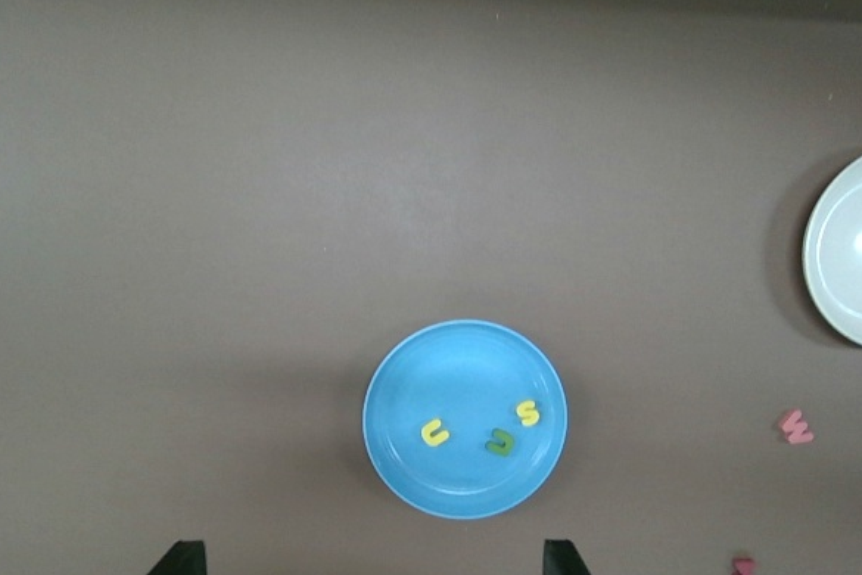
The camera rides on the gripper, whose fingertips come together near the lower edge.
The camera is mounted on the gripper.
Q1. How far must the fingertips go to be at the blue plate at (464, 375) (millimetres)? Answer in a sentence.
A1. The fingertips are 407mm from the blue plate at (464, 375).

